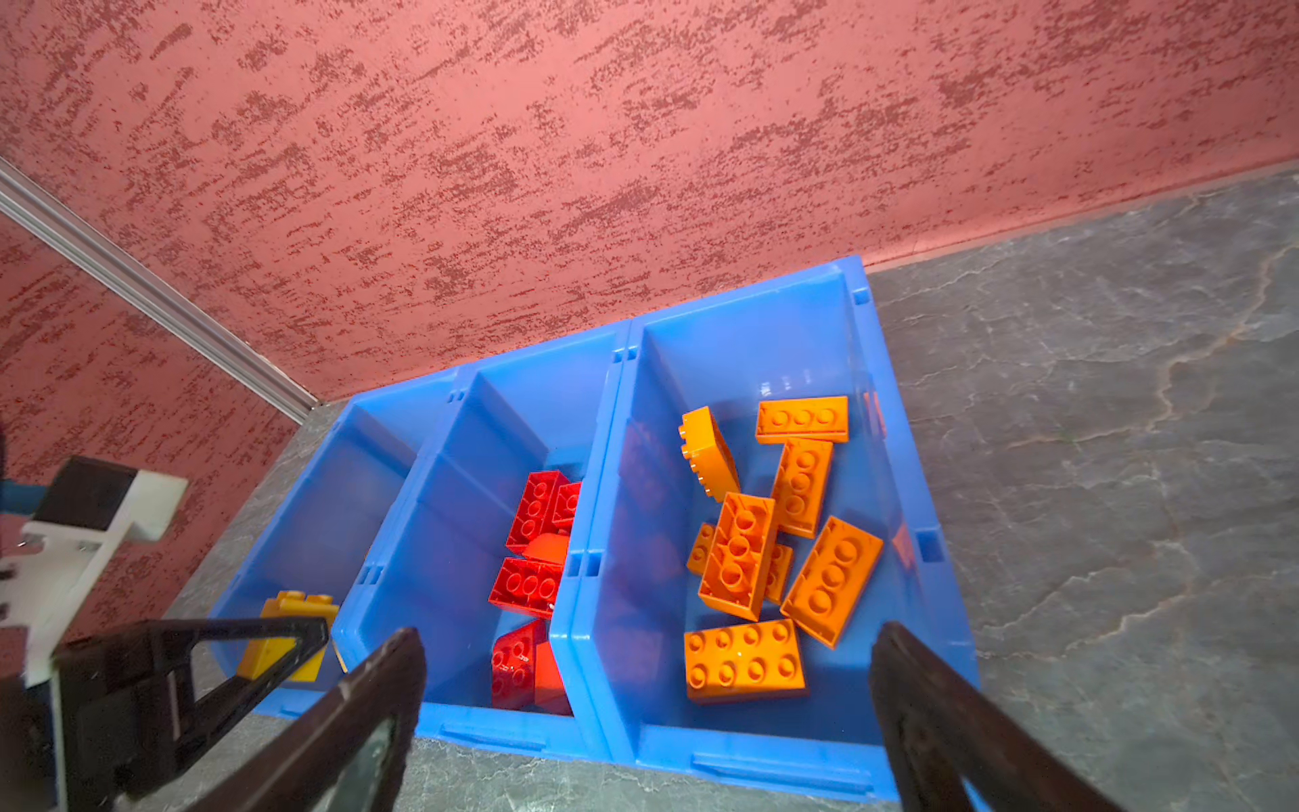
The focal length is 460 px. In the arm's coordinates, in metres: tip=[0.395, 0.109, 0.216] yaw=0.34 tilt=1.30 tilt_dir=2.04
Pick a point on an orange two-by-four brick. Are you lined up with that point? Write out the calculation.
Orange two-by-four brick: at (827, 587)
Spot straight below the gripper: (791, 775)
Offset right in the picture ≈ 0.033 m
Offset up in the picture ≈ 0.084 m
Picture right, in the arm's axes = (cos(yaw), sin(yaw)) = (cos(0.34), sin(0.34)) = (0.943, 0.333)
Picture up, in the arm's axes = (-sin(yaw), cos(yaw)) = (-0.333, 0.943)
Move = offset right × picture right + offset up × picture up = 0.033 × (0.943, 0.333) + 0.084 × (-0.333, 0.943) = (0.003, 0.090) m
Target = tip + move = (0.395, 0.109) + (0.003, 0.090) = (0.398, 0.199) m
Distance to move = √(0.003² + 0.090²) = 0.090 m
Lined up (within 0.02 m)? 0.090 ≥ 0.02, so no
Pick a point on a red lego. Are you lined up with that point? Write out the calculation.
Red lego: at (525, 590)
Spot straight below the gripper: (791, 775)
Offset right in the picture ≈ -0.174 m
Offset up in the picture ≈ 0.119 m
Picture right, in the arm's axes = (cos(yaw), sin(yaw)) = (cos(0.34), sin(0.34)) = (0.943, 0.333)
Picture up, in the arm's axes = (-sin(yaw), cos(yaw)) = (-0.333, 0.943)
Move = offset right × picture right + offset up × picture up = -0.174 × (0.943, 0.333) + 0.119 × (-0.333, 0.943) = (-0.204, 0.054) m
Target = tip + move = (0.395, 0.109) + (-0.204, 0.054) = (0.191, 0.163) m
Distance to move = √((-0.204)² + 0.054²) = 0.211 m
Lined up (within 0.02 m)? 0.211 ≥ 0.02, so no
